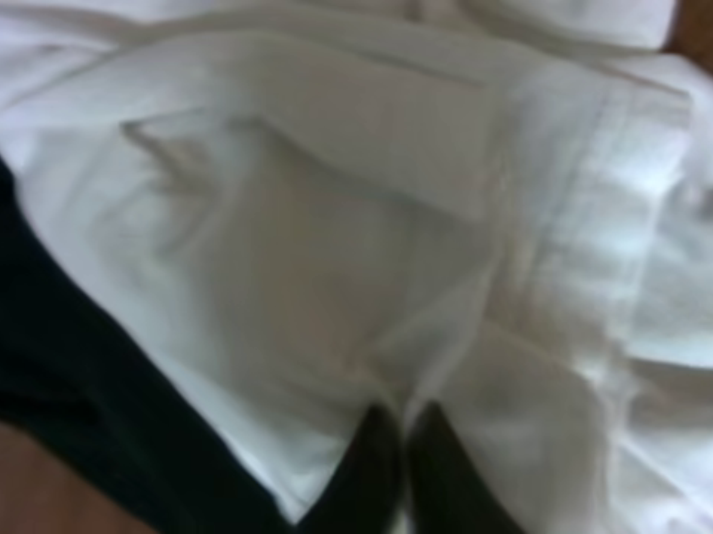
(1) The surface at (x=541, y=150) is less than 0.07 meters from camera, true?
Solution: nope
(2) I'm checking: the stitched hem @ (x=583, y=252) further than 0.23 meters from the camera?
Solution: nope
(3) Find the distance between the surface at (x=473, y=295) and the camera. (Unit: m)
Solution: about 0.124 meters
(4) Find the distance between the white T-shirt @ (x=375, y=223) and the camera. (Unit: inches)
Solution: about 5.2 inches
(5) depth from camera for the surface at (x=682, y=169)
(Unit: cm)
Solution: about 11.2 centimeters
